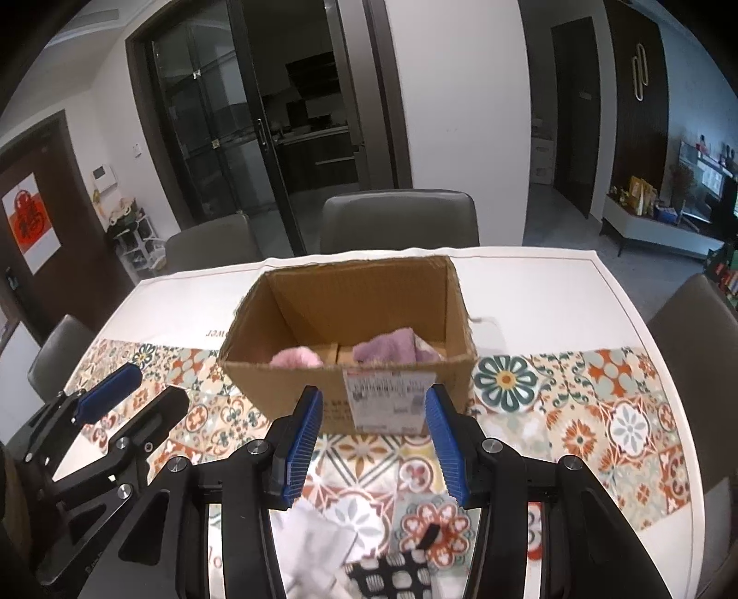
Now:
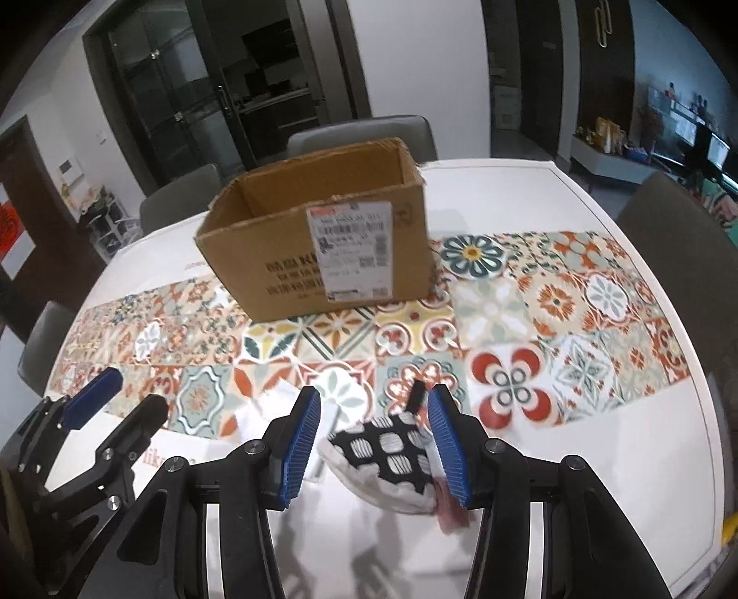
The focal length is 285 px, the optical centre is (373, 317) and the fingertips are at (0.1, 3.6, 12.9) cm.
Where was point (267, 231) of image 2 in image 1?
[298, 377]
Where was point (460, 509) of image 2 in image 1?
out of view
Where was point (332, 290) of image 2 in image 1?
[361, 424]
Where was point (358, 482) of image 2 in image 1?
out of view
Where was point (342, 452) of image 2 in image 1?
[357, 585]
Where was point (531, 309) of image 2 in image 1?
[554, 449]
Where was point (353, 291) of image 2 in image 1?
[382, 427]
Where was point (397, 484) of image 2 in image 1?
out of view
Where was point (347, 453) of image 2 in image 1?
[361, 586]
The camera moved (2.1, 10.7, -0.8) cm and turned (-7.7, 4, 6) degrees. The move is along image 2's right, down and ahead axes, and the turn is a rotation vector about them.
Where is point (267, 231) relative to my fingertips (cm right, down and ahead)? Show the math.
In image 1: (298, 377)
Lens distortion: too large to triangulate
Depth by eye ≈ 24.0 cm
Right of the camera ≈ -9.7 cm
Down from the camera ≈ -7.9 cm
From the fingertips = (right, down, depth) - fingertips = (-9.7, -7.9, 24.0) - (0.1, 3.6, 12.9) = (-9.8, -11.5, 11.1) cm
Between the fingers? no
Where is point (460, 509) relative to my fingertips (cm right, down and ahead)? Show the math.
In image 1: out of view, so can't triangulate
Depth by eye ≈ 18.5 cm
Right of the camera ≈ 7.1 cm
Down from the camera ≈ 15.6 cm
From the fingertips = (right, down, depth) - fingertips = (7.1, 15.6, 18.5) - (0.1, 3.6, 12.9) = (7.0, 12.0, 5.6) cm
Between the fingers? no
